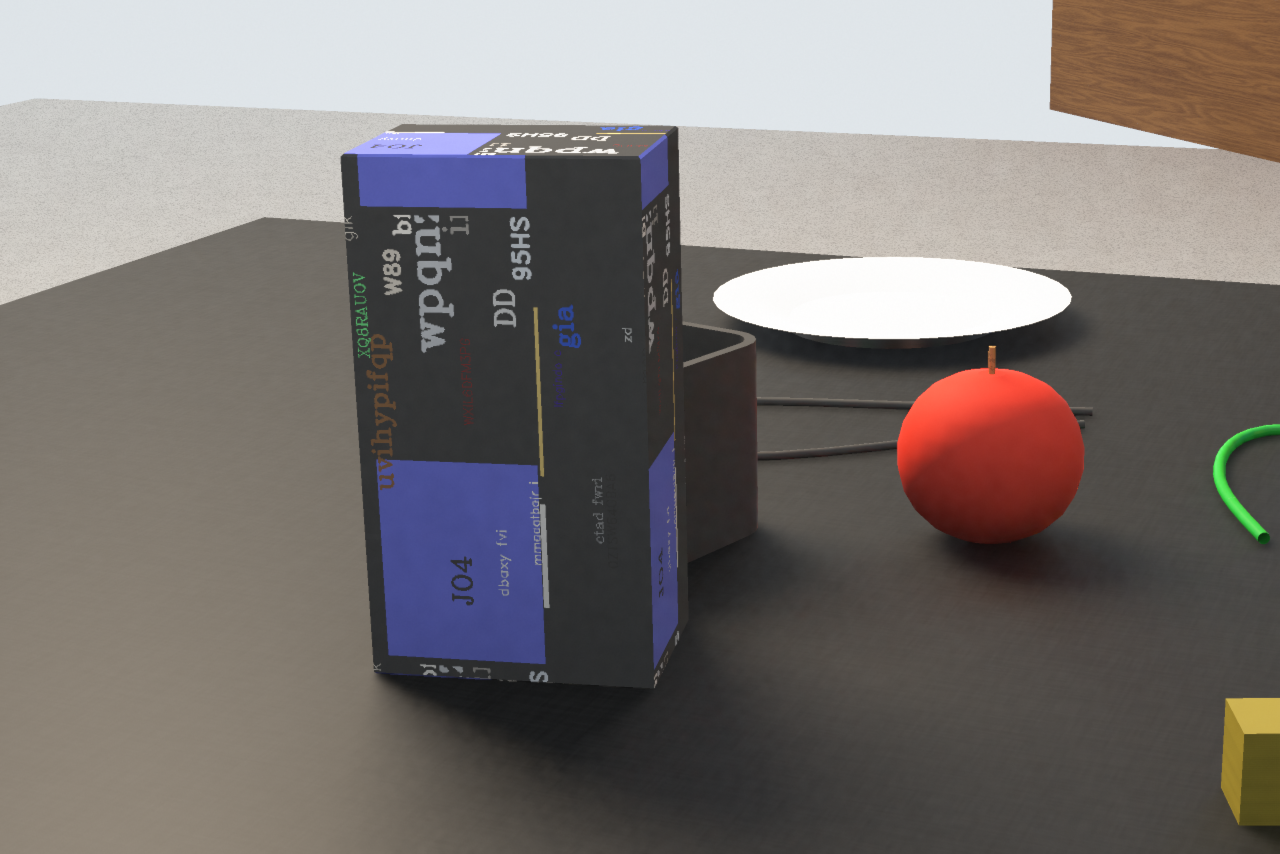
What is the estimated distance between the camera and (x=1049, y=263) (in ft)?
13.87

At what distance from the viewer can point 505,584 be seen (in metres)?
0.69

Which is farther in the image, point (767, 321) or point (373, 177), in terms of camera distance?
point (767, 321)

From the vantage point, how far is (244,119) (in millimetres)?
6325

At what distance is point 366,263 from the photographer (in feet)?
2.20

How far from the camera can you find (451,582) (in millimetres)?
696

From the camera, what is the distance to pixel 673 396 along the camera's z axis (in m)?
0.71

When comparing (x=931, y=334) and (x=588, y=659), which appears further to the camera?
(x=931, y=334)

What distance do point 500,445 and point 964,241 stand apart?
384.8 cm

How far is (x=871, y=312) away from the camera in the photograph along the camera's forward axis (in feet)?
3.77

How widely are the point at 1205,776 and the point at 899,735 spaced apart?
8.9 centimetres

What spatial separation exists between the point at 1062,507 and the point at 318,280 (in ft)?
1.96

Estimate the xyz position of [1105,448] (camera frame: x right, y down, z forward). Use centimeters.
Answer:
(19.6, 0.9, 92.5)

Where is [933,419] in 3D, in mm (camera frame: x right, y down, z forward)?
(106, -3, 794)

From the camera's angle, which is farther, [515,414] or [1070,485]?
[1070,485]

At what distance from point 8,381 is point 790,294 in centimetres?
40.6

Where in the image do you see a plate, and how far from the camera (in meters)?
(892, 300), 1.174 meters

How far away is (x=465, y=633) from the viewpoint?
70.0 centimetres
